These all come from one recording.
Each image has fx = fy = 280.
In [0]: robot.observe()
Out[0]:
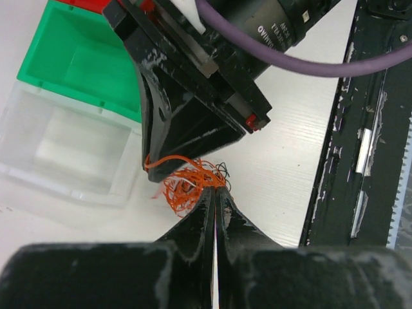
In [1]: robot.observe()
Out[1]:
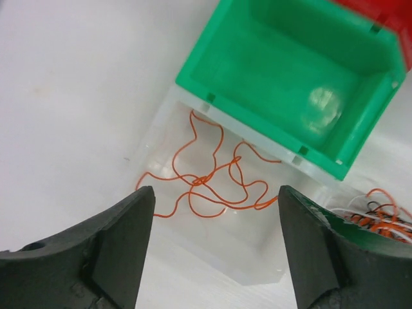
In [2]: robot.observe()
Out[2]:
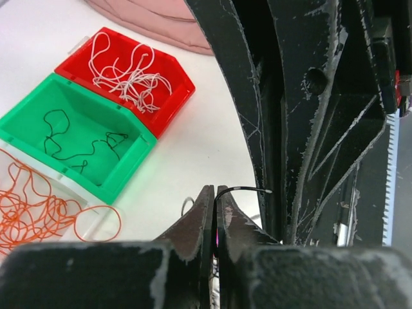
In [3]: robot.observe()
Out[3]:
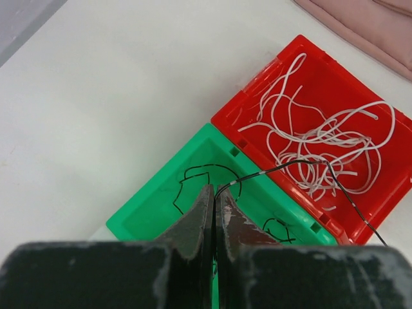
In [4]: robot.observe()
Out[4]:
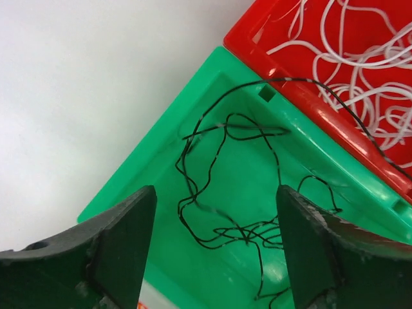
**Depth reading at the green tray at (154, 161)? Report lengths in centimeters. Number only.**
15.5

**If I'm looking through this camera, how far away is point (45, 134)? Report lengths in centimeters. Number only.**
23.1

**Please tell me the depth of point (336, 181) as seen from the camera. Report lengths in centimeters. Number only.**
16.6

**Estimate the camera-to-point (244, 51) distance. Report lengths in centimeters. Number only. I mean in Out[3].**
33.6

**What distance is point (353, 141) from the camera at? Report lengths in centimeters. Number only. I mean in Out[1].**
25.5

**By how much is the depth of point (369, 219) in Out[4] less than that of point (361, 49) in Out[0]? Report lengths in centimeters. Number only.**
23.3

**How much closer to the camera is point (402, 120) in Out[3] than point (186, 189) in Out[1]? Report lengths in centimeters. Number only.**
9.2

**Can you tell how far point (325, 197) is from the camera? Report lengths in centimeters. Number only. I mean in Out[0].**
41.2

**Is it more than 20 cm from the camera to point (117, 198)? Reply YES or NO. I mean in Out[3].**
YES.

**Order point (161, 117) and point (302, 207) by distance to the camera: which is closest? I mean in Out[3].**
point (302, 207)

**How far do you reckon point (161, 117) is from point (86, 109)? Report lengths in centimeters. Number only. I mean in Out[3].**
8.8

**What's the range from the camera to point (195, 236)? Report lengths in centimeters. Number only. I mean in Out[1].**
32.1

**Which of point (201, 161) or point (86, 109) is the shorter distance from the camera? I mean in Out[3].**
point (201, 161)

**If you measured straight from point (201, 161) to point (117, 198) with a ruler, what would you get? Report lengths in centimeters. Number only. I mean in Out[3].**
11.2

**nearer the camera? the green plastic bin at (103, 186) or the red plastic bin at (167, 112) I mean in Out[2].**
green plastic bin

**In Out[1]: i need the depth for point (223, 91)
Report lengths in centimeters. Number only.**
30.8

